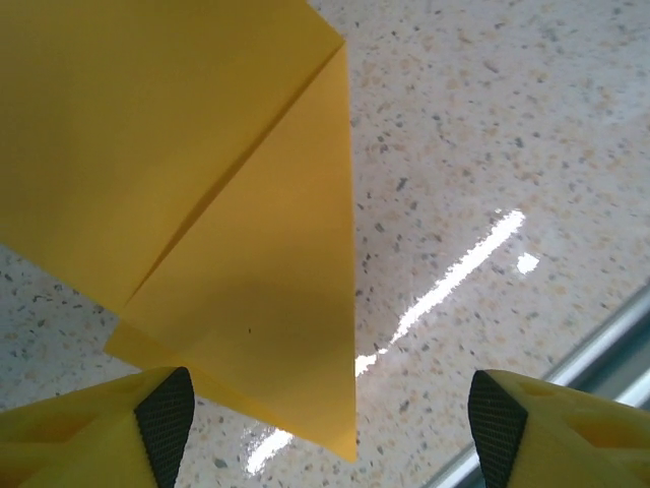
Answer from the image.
Say the depth of the spot at (481, 101). Use a full sentence.
Answer:
The z-distance from the camera to the spot at (481, 101) is 0.146 metres.
If you measured from the camera, how much farther would the spot at (524, 223) be than the spot at (627, 435)? Use a full sentence.
Answer:
Along the viewing axis, the spot at (524, 223) lies beyond the spot at (627, 435) by 0.088 metres.
Depth estimate for the spot at (400, 223), please. Use a full sentence.
Answer:
The range from the camera to the spot at (400, 223) is 0.147 metres.
please estimate depth for the spot at (439, 219)
Use a full sentence.
Answer:
The depth at the spot at (439, 219) is 0.148 metres.
How far into the scene is the spot at (421, 163), counting from the camera? Use a full sentence.
Answer:
The spot at (421, 163) lies at roughly 0.146 metres from the camera.
Could you check if the spot at (553, 108) is closer to the camera than 0.32 metres? (yes/no)
Answer:
Yes
dist the spot at (481, 101) to the spot at (421, 163)? Use a full sentence.
Answer:
The real-world distance between the spot at (481, 101) and the spot at (421, 163) is approximately 0.032 metres.
